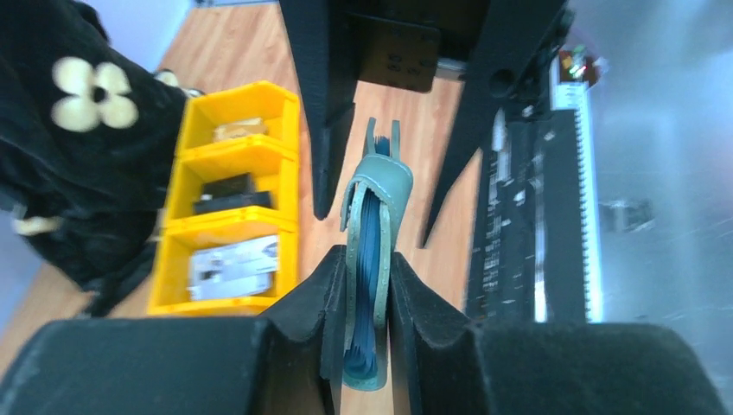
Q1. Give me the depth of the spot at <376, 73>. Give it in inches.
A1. About 7.2 in from the camera.

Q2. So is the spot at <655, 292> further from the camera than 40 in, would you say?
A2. no

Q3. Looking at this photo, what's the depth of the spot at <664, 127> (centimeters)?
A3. Maybe 50.7 cm.

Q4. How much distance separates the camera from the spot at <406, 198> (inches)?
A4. 5.7 in or so.

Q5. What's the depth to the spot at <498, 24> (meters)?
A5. Maybe 0.114 m.

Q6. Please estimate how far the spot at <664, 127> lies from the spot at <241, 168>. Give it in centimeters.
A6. ~61.3 cm

